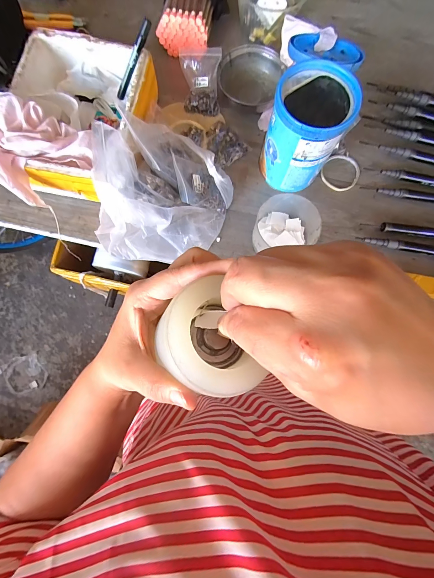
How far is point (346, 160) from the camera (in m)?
0.570
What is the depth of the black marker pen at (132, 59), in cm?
51.1
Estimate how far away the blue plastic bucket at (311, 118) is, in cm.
49.3
